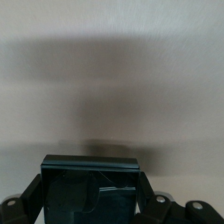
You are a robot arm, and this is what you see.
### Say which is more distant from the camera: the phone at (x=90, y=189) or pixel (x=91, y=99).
pixel (x=91, y=99)

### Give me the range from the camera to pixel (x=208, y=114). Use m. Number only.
0.152

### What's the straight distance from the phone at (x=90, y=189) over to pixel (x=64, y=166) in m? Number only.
0.025

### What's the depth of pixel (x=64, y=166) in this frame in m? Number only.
0.128

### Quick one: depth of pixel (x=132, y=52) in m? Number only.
0.137

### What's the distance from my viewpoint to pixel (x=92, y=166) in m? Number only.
0.130

